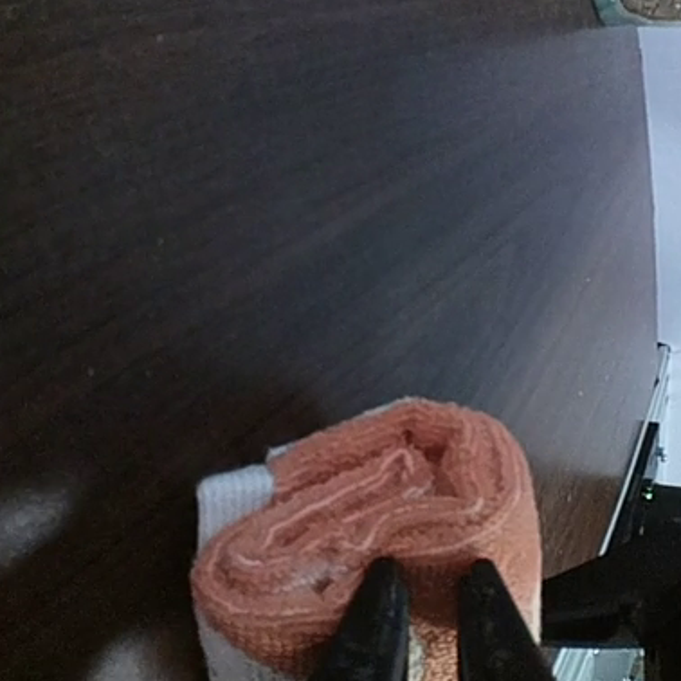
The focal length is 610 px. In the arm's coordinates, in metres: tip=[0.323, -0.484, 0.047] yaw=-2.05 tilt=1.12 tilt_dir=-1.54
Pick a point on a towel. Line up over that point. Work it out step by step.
Towel: at (420, 481)
Going straight down, the gripper lands at: (432, 584)
Offset right in the image ≈ 0.005 m
Offset up in the image ≈ 0.016 m
Image right, in the arm's axes = (cos(yaw), sin(yaw)) = (cos(-2.05), sin(-2.05)) = (-0.461, -0.887)
Image up, in the arm's axes = (-sin(yaw), cos(yaw)) = (0.887, -0.461)
Move = offset right × image right + offset up × image up = 0.005 × (-0.461, -0.887) + 0.016 × (0.887, -0.461) = (0.012, -0.012) m
Goal = tip + move = (0.323, -0.484) + (0.012, -0.012) = (0.335, -0.496) m
Length of the move = √(0.012² + (-0.012)²) = 0.017 m
Lined up before the move (within 0.02 m)? 0.017 < 0.02, so yes
